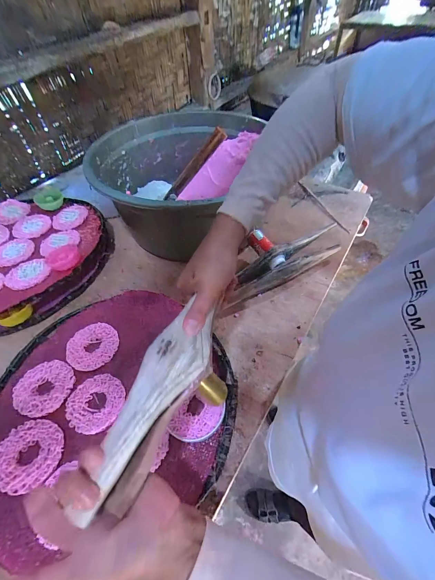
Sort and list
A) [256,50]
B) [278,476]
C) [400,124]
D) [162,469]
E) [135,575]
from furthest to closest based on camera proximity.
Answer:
[256,50] > [278,476] > [162,469] > [400,124] > [135,575]

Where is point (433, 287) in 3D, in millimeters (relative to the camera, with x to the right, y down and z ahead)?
(163, -2, 200)

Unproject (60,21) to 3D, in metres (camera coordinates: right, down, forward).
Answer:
(-0.392, -0.669, 0.661)

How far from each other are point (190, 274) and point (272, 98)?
93.1 centimetres

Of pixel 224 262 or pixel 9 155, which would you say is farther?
pixel 9 155

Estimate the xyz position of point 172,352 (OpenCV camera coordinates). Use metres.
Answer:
(-0.044, 0.061, 0.260)

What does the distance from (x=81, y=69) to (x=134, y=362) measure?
90.3 cm

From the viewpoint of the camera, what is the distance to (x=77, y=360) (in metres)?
0.42

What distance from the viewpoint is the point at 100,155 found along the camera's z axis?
56.8 centimetres

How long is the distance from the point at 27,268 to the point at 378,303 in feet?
1.90

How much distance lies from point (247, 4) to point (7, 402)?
1795 millimetres

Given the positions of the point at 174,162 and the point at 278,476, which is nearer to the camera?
the point at 278,476

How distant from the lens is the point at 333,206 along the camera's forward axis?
68.0 centimetres

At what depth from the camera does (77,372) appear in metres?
0.41

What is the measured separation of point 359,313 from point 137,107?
1.17m

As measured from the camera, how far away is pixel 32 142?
758 millimetres

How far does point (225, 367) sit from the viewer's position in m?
0.41

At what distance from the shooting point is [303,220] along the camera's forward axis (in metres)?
0.66

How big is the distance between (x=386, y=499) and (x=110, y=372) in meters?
0.36

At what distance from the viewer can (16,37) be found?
634 millimetres

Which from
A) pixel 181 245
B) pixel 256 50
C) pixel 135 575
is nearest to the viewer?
pixel 135 575

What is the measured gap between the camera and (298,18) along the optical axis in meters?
1.70

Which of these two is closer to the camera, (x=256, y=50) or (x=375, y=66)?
(x=375, y=66)
